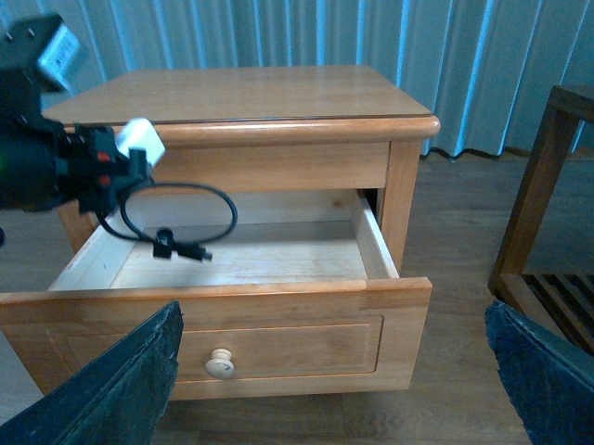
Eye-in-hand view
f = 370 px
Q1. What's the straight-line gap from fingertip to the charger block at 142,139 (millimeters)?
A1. 246

